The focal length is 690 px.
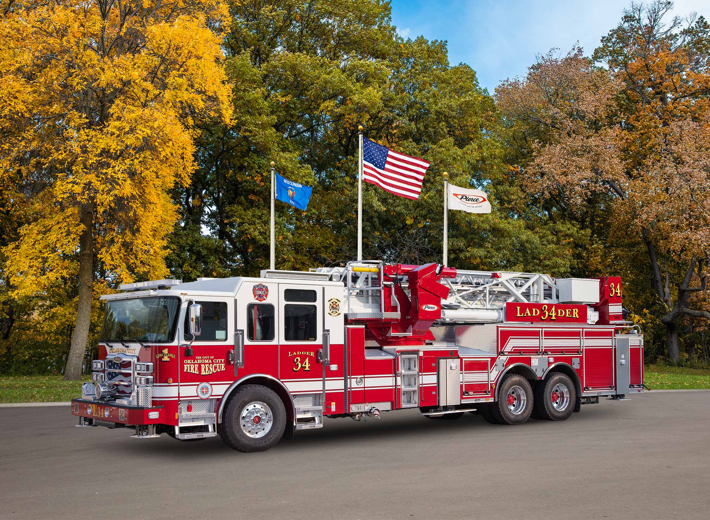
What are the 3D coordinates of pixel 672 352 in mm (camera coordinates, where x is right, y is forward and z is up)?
(17973, 39125, -5263)

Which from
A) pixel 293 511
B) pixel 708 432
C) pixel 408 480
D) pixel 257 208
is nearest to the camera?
pixel 293 511

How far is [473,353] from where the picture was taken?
1353 cm

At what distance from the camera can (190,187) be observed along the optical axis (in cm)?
3084

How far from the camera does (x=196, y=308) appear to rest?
10008 millimetres

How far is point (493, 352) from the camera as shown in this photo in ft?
45.2

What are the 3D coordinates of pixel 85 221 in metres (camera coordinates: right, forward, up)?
(-9.31, 23.84, 1.32)

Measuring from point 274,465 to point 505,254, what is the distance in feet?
75.1

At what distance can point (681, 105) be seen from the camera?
3728 cm

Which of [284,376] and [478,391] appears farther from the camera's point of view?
[478,391]

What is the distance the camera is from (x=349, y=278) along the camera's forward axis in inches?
484

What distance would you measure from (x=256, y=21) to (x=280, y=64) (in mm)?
4433

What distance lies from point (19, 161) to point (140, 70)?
543cm

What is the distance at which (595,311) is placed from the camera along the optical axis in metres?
16.1

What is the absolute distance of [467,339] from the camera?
13.8 metres

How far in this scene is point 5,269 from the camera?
1004 inches

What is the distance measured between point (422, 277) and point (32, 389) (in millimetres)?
13873

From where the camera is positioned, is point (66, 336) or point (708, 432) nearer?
point (708, 432)

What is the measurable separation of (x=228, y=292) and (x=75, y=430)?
4.97 metres

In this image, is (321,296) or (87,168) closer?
(321,296)

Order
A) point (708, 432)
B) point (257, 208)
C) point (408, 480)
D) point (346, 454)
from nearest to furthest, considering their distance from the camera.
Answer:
point (408, 480) < point (346, 454) < point (708, 432) < point (257, 208)

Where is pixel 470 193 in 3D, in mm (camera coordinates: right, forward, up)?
(3140, 18750, 1810)

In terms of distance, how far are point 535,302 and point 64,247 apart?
15584 mm
